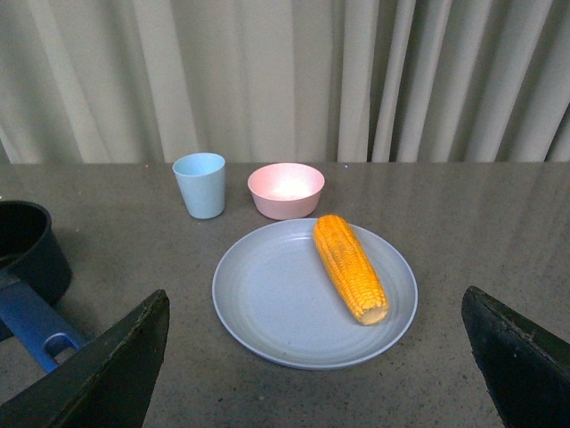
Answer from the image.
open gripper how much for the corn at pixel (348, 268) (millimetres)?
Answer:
Roughly 49 millimetres.
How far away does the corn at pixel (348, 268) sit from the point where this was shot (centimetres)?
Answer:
Roughly 38.4 centimetres.
